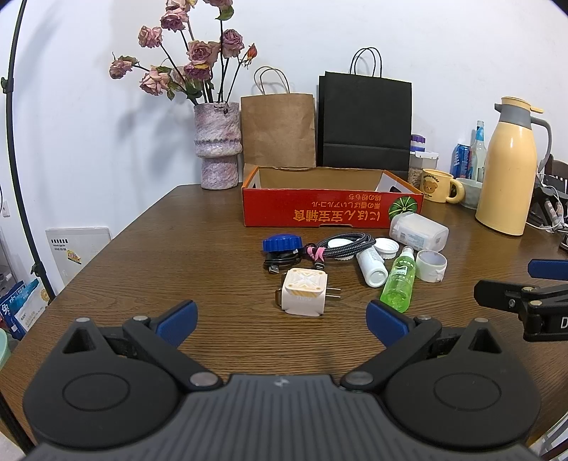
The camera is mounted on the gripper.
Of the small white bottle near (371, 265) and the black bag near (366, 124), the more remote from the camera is the black bag.
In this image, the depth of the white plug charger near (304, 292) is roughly 10 in.
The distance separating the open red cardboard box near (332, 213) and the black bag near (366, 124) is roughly 14 in.
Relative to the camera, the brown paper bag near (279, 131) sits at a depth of 27 in.
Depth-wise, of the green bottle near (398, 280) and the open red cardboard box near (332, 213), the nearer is the green bottle.
